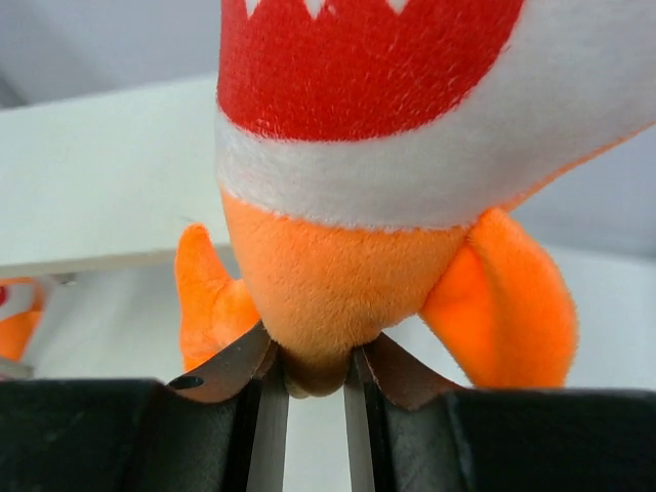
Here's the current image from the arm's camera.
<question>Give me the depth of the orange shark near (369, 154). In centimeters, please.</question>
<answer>7 centimeters</answer>
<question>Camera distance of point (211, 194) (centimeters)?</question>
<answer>26 centimeters</answer>
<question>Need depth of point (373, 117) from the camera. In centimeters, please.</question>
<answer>7 centimeters</answer>
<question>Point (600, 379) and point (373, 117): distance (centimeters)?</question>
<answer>55 centimeters</answer>
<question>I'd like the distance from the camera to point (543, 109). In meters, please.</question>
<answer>0.06 meters</answer>
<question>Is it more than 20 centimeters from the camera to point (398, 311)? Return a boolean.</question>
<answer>False</answer>
